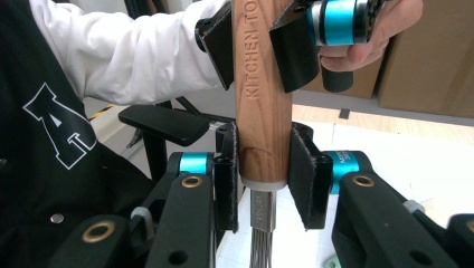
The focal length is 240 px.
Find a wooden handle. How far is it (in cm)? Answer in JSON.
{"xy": [264, 103], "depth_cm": 9.5}
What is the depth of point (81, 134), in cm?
38.4
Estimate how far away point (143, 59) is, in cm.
35.9
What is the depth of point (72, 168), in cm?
38.2
